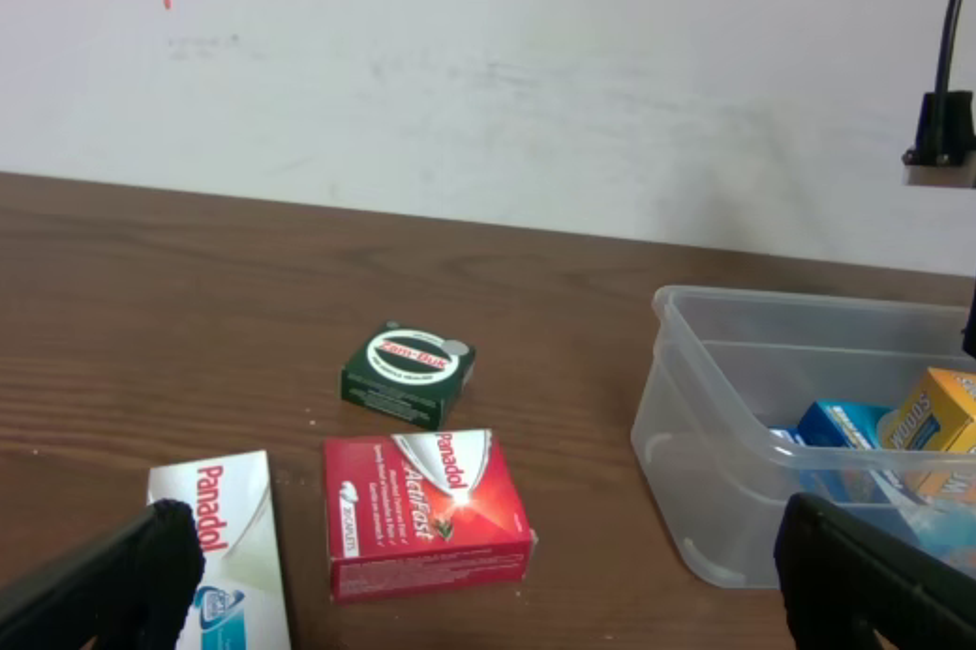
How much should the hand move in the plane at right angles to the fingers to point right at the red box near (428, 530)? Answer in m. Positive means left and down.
[+0.019, +0.126]
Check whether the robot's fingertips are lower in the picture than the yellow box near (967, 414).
yes
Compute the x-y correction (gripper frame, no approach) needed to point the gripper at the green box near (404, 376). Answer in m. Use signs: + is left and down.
[+0.041, +0.117]
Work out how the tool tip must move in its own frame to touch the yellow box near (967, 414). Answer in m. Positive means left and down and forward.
[-0.245, +0.104, +0.177]
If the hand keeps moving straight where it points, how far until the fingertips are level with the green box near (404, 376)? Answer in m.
0.233
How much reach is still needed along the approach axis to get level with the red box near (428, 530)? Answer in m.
0.123
